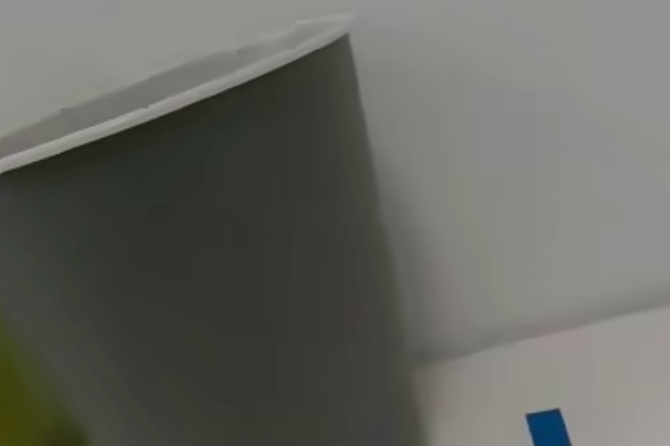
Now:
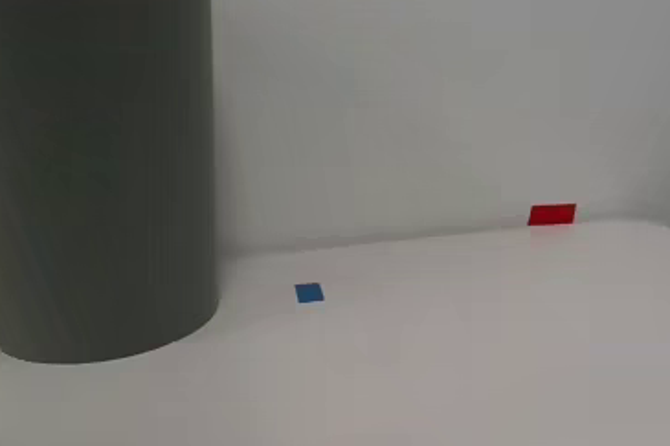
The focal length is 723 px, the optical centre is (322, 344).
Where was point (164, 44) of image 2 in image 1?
[305, 199]
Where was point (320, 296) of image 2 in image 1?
[565, 438]
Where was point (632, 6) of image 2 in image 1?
out of view
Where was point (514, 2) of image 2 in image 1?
out of view
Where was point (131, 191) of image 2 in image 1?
[295, 393]
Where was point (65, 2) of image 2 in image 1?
[160, 198]
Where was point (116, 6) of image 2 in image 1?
[229, 179]
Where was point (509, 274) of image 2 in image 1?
out of view
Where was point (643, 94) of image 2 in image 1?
out of view
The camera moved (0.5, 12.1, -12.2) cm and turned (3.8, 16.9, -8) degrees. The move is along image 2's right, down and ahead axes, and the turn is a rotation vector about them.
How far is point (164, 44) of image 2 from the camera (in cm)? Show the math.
Same point in image 1: (305, 199)
Lens distortion: small
With the camera's turn undone = (305, 199) rotated by (-3.8, -16.9, 8) degrees = (104, 226)
Disparity in y = 226 − 44 = 182 px
Pixels from centre = 226 − 344 = -118 px
Depth = (focal length × move down − pixels from centre × move ahead) / disparity = (723 × 12.1 − (-118) × (-12.2)) / 182 = (8748.3 − 1439.6) / 182 = 7308.7 / 182 = 40.2 cm
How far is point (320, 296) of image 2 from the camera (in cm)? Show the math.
Same point in image 1: (565, 438)
Lens distortion: small
With the camera's turn undone = (565, 438) rotated by (-3.8, -16.9, 8) degrees = (327, 499)
Disparity in y = 499 − 296 = 203 px
Pixels from centre = 499 − 344 = 155 px
Depth = (focal length × move down − pixels from centre × move ahead) / disparity = (723 × 12.1 − 155 × (-12.2)) / 203 = (8748.3 − (-1891)) / 203 = 10639.3 / 203 = 52.4 cm
